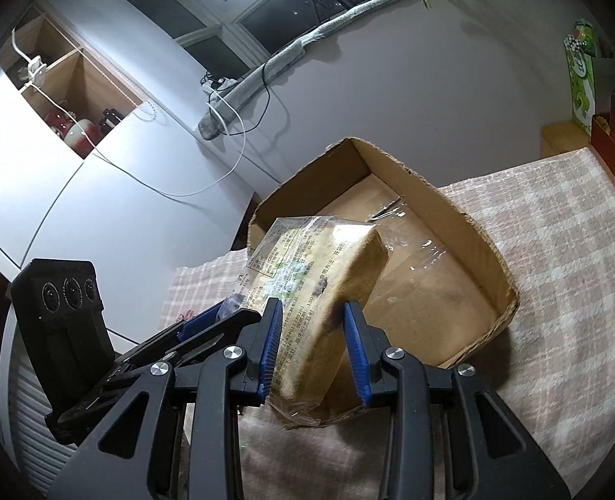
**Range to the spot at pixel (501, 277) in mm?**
101 millimetres or so.

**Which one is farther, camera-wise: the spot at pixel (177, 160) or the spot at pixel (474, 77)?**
Looks like the spot at pixel (177, 160).

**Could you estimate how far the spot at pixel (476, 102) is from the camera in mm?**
I'd say 396 millimetres.

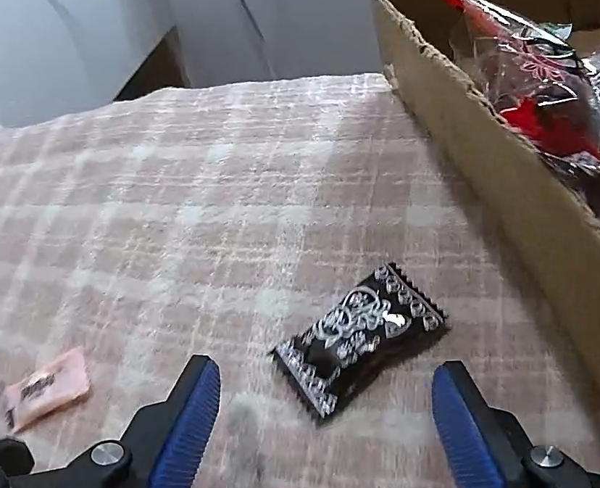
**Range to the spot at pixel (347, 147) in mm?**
187 millimetres or so.

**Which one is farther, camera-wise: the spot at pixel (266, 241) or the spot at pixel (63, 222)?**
Looks like the spot at pixel (63, 222).

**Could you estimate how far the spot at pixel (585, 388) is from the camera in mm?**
I'd say 108 millimetres.

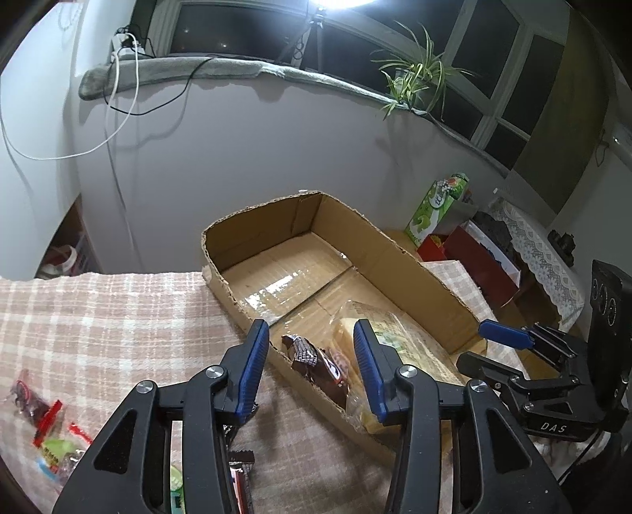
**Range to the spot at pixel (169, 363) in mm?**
159 millimetres or so.

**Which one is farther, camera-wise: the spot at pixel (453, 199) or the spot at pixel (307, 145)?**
Looks like the spot at pixel (453, 199).

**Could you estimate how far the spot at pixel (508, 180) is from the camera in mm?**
I'd say 774 millimetres.

